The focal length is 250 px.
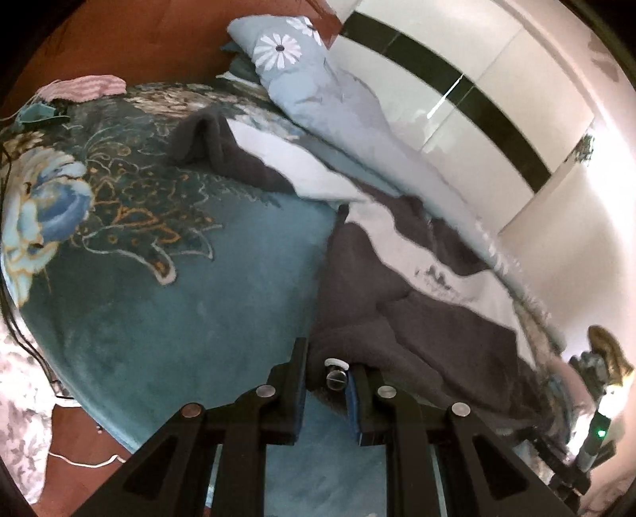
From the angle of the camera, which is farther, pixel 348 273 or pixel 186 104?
pixel 186 104

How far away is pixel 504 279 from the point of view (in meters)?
0.679

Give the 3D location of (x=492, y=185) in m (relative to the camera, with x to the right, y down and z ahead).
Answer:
(1.368, -0.737, 1.477)

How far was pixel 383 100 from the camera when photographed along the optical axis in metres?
1.324

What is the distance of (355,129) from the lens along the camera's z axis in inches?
23.66

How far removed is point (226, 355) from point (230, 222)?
130 mm

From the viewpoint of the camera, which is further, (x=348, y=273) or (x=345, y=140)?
(x=345, y=140)

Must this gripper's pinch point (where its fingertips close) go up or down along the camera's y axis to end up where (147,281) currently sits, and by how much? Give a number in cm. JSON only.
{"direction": "up", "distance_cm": 3.3}

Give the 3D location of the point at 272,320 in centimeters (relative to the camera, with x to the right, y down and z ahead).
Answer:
(-3.5, 3.1, 17.5)

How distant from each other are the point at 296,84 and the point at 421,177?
1.496 ft

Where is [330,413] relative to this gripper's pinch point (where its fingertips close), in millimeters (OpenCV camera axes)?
(7, 57, 19)

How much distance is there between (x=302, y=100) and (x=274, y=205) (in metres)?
0.493

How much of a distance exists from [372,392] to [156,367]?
11.8cm

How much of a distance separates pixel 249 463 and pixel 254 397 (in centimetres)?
2.7

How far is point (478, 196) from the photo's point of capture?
1.567m

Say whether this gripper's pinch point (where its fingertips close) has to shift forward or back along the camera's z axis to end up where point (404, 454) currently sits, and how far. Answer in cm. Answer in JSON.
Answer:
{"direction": "back", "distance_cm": 8.2}

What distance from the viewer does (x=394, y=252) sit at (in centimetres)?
31.5

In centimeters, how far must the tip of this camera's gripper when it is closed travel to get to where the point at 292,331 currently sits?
5.3

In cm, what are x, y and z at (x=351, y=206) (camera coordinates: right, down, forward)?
(4.3, -9.8, 32.2)

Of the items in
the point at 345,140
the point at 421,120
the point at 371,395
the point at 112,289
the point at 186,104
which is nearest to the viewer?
the point at 371,395

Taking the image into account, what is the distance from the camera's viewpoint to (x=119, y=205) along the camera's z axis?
0.506 ft

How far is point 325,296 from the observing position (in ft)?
0.656

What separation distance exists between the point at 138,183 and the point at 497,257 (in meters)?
0.918

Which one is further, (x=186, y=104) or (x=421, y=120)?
(x=421, y=120)

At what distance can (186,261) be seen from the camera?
0.165 m

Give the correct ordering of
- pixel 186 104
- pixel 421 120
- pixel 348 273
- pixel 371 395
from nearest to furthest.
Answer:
pixel 371 395, pixel 348 273, pixel 186 104, pixel 421 120

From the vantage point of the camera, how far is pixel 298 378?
8.5cm
